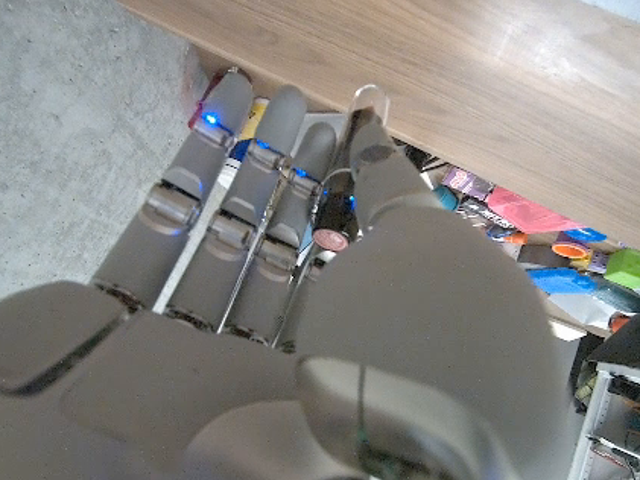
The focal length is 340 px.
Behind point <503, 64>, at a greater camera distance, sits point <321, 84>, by 14.4 centimetres.
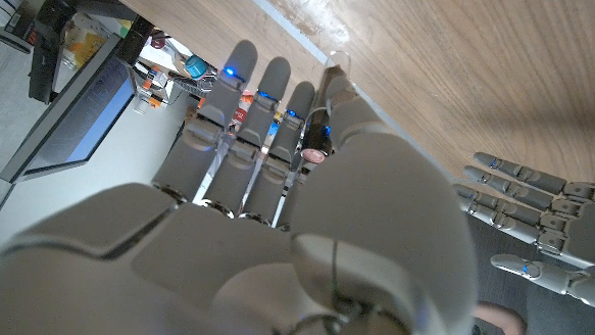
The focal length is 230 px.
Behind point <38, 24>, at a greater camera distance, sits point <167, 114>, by 156.7 centimetres.
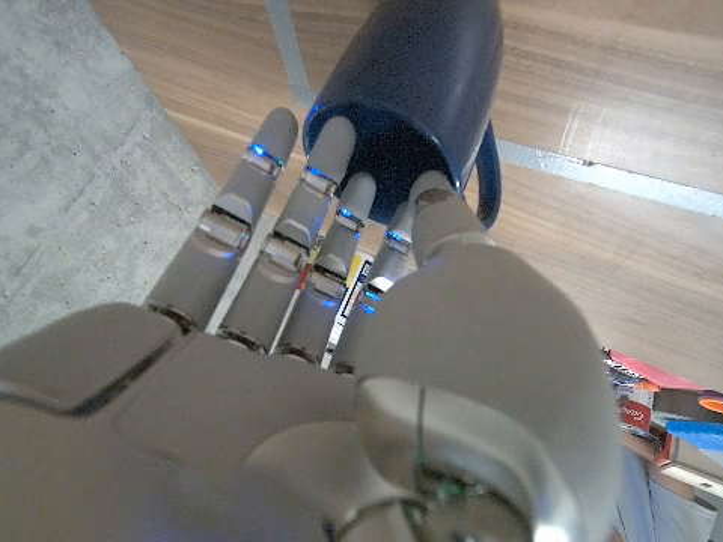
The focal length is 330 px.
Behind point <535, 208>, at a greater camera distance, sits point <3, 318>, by 4.5 centimetres.
